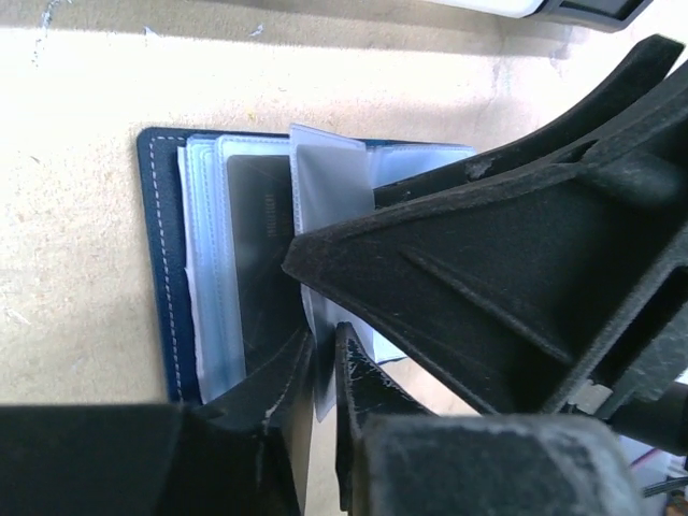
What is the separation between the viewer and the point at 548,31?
0.884 feet

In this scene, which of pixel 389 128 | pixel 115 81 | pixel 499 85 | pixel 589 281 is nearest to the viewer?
pixel 589 281

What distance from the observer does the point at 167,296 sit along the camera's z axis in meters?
0.136

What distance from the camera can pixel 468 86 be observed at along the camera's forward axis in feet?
0.736

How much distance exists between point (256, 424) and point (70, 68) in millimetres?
112

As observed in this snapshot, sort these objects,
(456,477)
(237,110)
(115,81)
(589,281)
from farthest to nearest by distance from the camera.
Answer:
(237,110) > (115,81) > (589,281) > (456,477)

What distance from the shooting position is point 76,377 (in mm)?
124

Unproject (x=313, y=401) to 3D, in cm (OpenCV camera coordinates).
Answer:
(-1.2, 4.5, 13.5)

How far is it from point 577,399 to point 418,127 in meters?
0.143

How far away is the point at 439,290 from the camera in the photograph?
0.108 m

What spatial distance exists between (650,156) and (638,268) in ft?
0.072

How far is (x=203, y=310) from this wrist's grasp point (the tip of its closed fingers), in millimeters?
43

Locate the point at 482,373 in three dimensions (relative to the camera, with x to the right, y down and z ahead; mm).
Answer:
(35, 29, 108)

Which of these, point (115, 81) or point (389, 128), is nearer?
point (115, 81)

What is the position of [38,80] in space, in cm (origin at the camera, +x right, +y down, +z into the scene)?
(-8.2, -4.8, 10.9)

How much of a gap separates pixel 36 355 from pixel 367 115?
0.484ft

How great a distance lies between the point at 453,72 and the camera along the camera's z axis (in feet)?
0.706

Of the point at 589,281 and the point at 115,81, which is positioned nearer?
the point at 589,281

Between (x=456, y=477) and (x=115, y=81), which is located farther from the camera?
(x=115, y=81)

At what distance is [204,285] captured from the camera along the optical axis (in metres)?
0.140

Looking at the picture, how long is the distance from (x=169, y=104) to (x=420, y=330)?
10.3 cm

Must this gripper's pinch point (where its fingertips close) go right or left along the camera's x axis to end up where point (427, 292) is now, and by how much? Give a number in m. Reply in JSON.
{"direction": "right", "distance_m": 0.029}

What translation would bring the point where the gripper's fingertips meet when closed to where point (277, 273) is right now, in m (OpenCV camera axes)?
(-0.019, -0.020, 0.009)

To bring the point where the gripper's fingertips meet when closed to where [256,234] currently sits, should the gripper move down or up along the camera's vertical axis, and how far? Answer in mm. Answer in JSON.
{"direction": "up", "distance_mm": 34}

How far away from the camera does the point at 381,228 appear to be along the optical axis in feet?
0.362

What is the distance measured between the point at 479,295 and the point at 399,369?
4.92 inches

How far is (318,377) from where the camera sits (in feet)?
0.470
